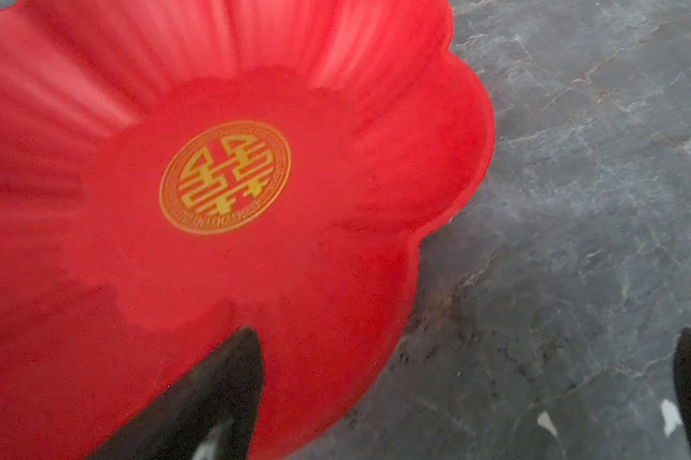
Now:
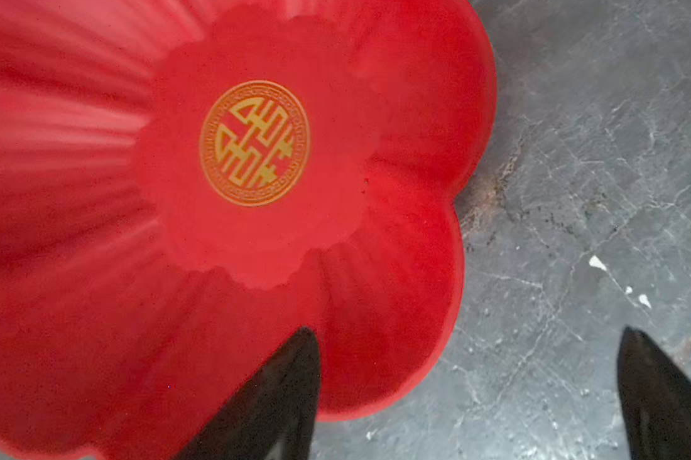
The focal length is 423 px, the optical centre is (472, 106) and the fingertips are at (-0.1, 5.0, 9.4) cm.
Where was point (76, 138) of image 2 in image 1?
[63, 108]
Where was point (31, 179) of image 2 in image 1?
out of view
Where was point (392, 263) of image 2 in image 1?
[311, 335]
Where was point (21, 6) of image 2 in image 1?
out of view
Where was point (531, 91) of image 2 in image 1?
[512, 213]
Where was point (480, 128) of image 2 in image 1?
[459, 197]
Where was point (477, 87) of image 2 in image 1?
[469, 166]
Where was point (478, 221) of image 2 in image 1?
[423, 327]
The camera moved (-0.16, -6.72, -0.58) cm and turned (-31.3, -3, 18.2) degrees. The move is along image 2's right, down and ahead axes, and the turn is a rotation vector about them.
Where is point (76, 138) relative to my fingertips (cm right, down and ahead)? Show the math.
Same point in image 1: (63, 108)
Lens distortion: small
Corrected for the turn = (63, 108) rotated by (31.3, 3, -18.2) degrees = (63, 3)
Disparity in y = 3 - 138 = -135 px
Pixels from centre = 3 - 106 = -103 px
Depth = (focal length · move down - pixels from centre · move ahead) / disparity = (423 · (-6.72) - (-103) · (-0.58)) / (-135) = (-2842.56 - 59.74) / (-135) = -2902.3 / (-135) = 21.5 cm
Right of the camera = (x - centre x) · depth / focal length = (76 - 472) · 21.5 / 423 = -20.1 cm
Down from the camera = (y - centre y) · depth / focal length = (138 - 106) · 21.5 / 423 = 1.6 cm
From the fingertips = (right, down, depth) - fingertips = (-20.1, 1.6, 21.5) - (-0.1, 5.0, 9.4) = (-20.0, -3.4, 12.1) cm
Would closing now pinch that exact spot? no
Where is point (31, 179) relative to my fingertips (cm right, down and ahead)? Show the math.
Same point in image 1: out of view, so can't triangulate
Depth by eye ≈ 20.7 cm
Right of the camera ≈ -21.6 cm
Down from the camera ≈ 3.3 cm
From the fingertips = (right, down, depth) - fingertips = (-21.6, 3.3, 20.7) - (-0.1, 5.0, 9.4) = (-21.5, -1.7, 11.3) cm
Would closing now pinch that exact spot? no
